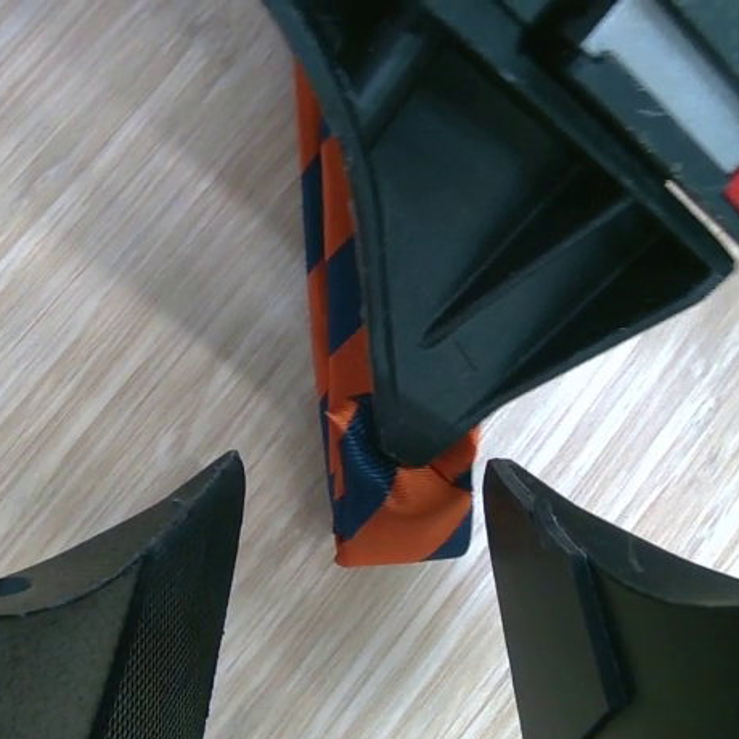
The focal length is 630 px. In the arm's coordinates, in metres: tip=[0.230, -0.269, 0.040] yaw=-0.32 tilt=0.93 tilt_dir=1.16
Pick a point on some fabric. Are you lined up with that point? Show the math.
Fabric: at (397, 513)
Going straight down, the gripper lands at: (357, 458)
Offset right in the picture: about 0.007 m
Offset up in the picture: about -0.010 m
Picture right, in the arm's axes = (cos(yaw), sin(yaw)) = (cos(-0.32), sin(-0.32)) = (0.949, -0.315)
Picture up, in the arm's axes = (-sin(yaw), cos(yaw)) = (0.315, 0.949)
Move = offset right * picture right + offset up * picture up = 0.007 * (0.949, -0.315) + (-0.010) * (0.315, 0.949) = (0.003, -0.012) m
New position = tip + move = (0.230, -0.269) + (0.003, -0.012) = (0.233, -0.281) m
Length of the move = sqrt(0.003^2 + (-0.012)^2) = 0.012 m
Lined up (within 0.02 m)? 0.012 < 0.02, so yes
